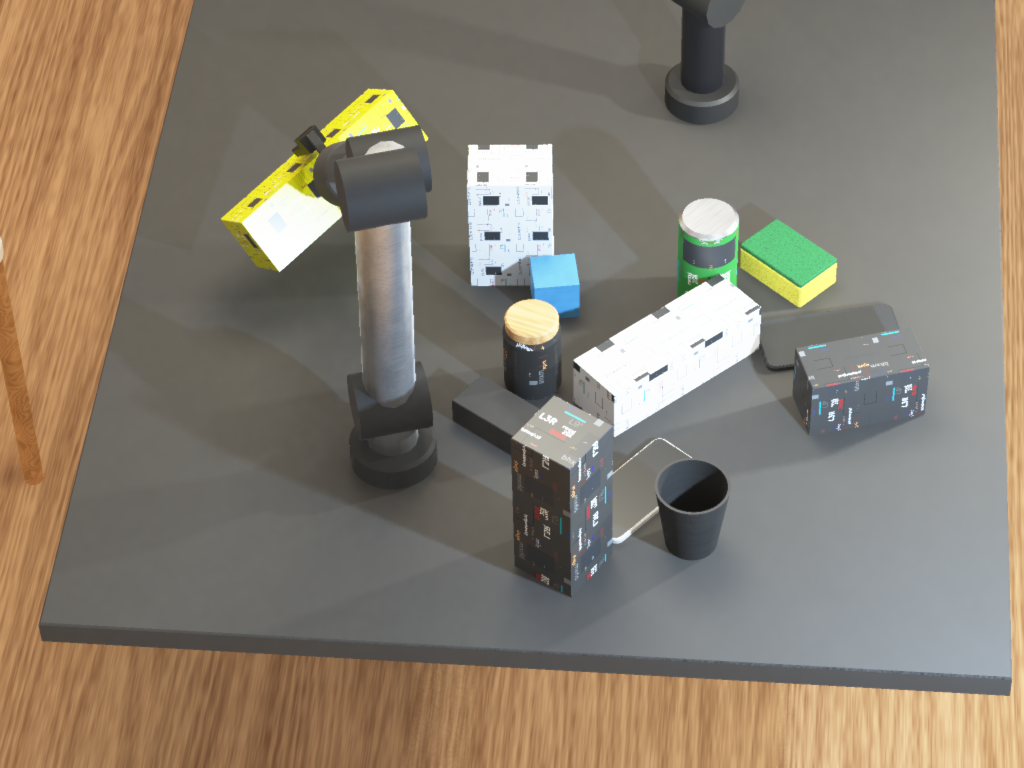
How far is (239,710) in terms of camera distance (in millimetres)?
4177

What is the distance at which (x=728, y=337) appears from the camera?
3.45 meters

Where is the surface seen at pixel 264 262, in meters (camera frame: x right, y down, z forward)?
(-0.274, -0.135, 3.510)

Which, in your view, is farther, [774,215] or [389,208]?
[774,215]

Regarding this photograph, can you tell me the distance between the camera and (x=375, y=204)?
119.67 inches

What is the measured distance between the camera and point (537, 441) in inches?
123.83

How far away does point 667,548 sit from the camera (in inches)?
130.01

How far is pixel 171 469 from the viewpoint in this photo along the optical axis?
3.40 meters

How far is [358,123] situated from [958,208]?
704 millimetres

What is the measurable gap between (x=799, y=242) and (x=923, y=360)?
0.26 meters

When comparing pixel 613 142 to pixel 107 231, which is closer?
pixel 613 142

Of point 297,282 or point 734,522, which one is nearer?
point 734,522

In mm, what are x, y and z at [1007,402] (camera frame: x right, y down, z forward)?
(709, 26, 4534)

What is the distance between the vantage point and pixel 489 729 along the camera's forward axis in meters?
4.15

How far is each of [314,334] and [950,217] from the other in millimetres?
745

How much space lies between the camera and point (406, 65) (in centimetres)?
384.9

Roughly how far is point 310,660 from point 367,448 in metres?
0.93
